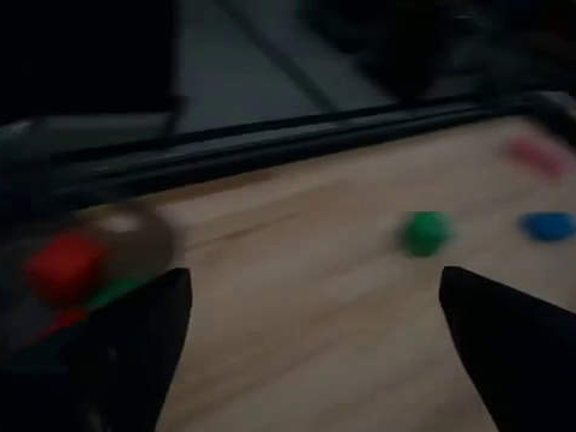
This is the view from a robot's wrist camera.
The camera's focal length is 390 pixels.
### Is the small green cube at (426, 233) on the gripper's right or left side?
right

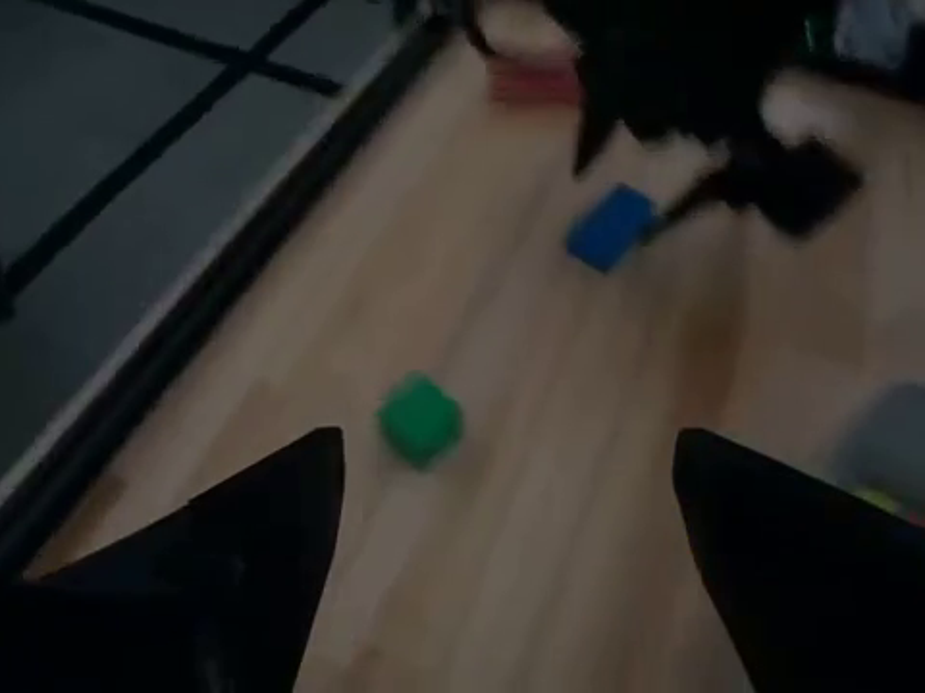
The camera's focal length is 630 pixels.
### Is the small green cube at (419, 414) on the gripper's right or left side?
left

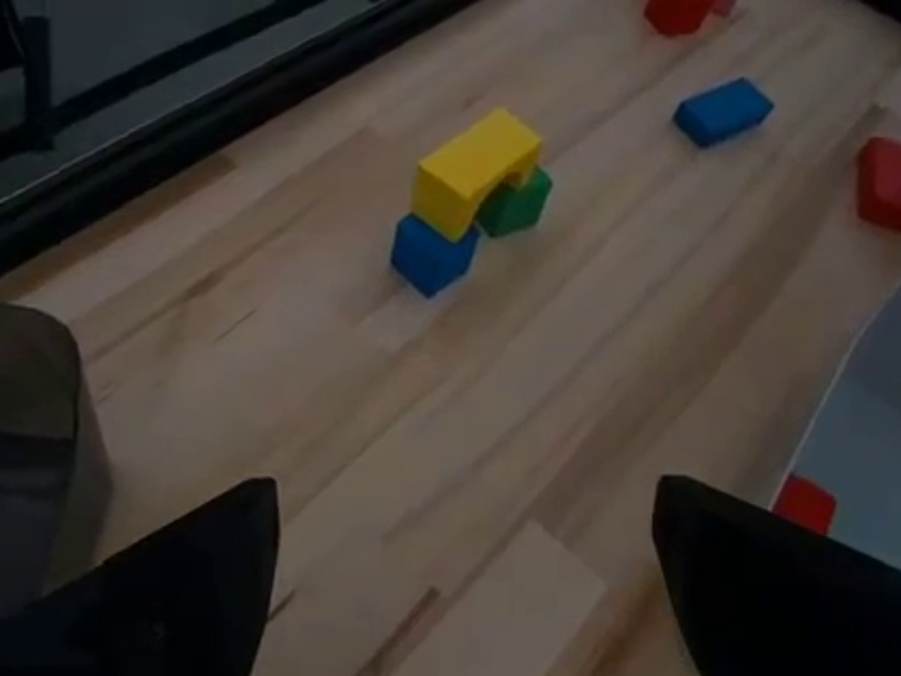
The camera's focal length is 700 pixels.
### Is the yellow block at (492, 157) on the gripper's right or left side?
right

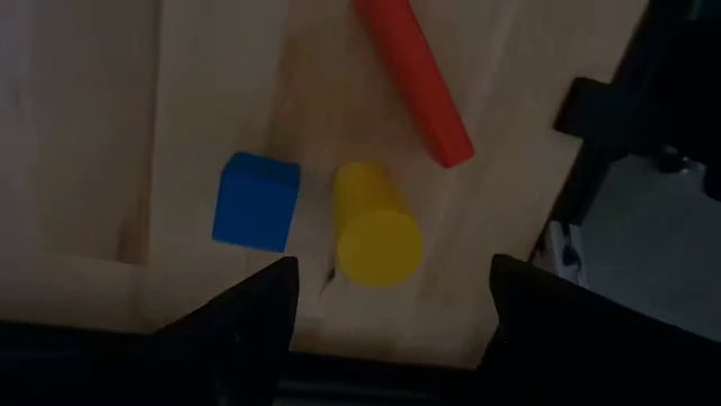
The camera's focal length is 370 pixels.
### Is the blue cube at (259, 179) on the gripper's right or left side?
left

